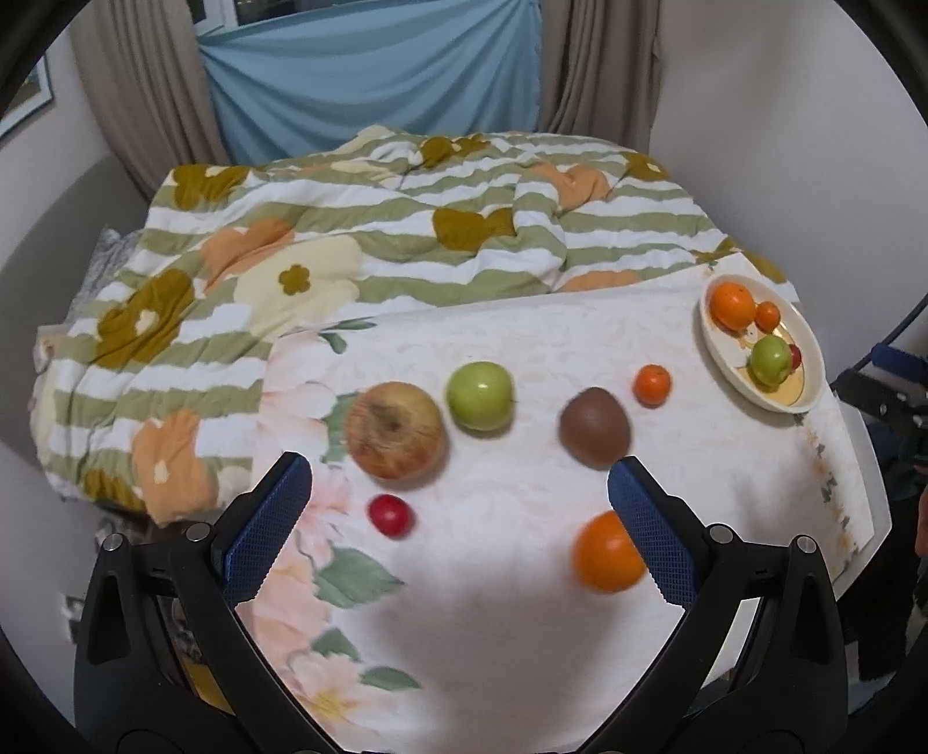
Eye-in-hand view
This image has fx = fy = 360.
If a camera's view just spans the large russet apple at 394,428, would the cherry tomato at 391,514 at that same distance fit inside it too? yes
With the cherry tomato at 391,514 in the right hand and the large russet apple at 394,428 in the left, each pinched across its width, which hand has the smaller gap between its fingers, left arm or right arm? right arm
